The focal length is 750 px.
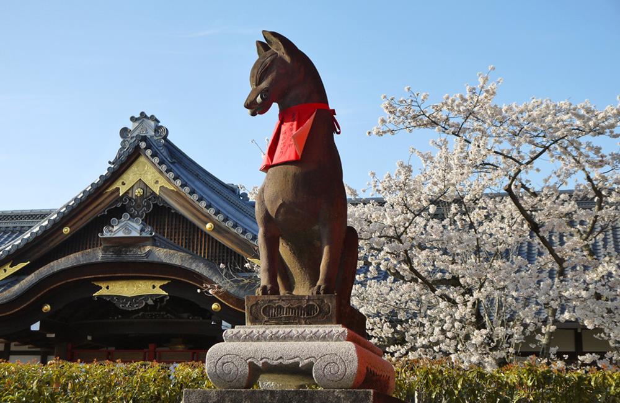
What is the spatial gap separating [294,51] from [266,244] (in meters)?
1.39

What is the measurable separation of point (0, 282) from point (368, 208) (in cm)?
619

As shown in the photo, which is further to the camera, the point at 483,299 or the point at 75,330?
the point at 75,330

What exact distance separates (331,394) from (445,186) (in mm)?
7102

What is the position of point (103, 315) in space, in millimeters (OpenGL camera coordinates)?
(-3657, -2012, -13273)

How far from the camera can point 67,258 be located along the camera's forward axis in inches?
442

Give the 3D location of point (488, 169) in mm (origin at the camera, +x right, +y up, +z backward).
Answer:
(2516, 451, -10594)

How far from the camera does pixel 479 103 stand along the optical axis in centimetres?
1058

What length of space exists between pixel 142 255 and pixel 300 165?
264 inches

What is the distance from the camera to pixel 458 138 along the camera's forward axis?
1061cm

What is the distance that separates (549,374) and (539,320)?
3.00m

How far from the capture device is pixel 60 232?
12180 mm

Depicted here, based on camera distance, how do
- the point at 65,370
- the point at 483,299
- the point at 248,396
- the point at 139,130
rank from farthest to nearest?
the point at 139,130
the point at 483,299
the point at 65,370
the point at 248,396

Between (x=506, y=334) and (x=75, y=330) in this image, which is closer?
(x=506, y=334)

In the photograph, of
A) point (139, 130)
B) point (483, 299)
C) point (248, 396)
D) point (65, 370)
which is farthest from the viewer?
point (139, 130)

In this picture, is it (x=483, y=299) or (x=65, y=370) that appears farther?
(x=483, y=299)

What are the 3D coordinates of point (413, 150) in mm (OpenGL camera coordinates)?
(1652, 809, -12008)

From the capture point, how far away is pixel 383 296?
37.1 feet

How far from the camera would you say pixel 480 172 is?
10664 mm

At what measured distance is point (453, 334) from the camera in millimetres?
10500

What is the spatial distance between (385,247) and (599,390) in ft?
11.3

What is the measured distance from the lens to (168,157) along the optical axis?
12.4 meters

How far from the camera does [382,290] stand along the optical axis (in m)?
11.3
